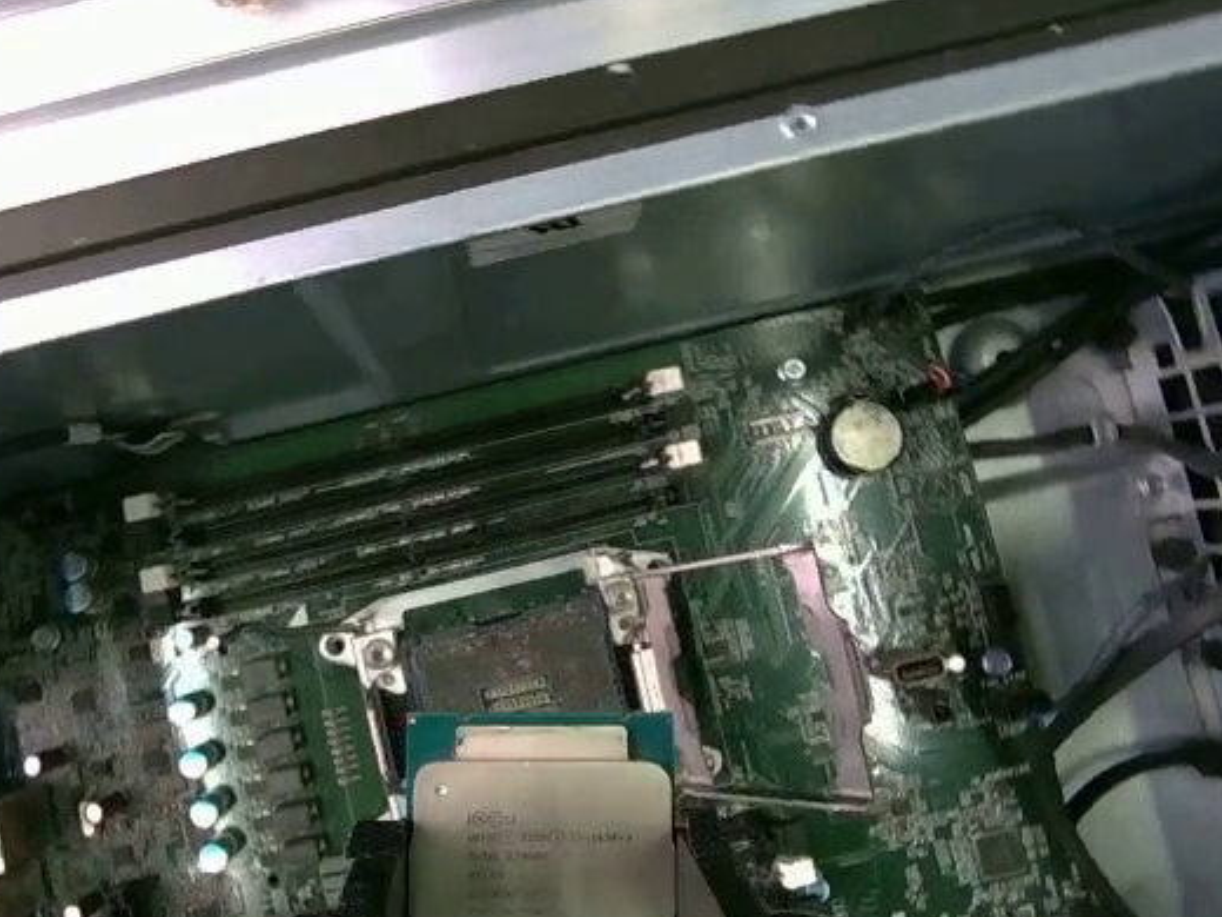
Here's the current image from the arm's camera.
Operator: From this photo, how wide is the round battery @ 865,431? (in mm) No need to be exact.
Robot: Approx. 24 mm.
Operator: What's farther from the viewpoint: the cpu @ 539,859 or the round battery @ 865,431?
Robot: The round battery.
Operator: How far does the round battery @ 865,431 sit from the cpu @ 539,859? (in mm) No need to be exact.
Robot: Approx. 166 mm.
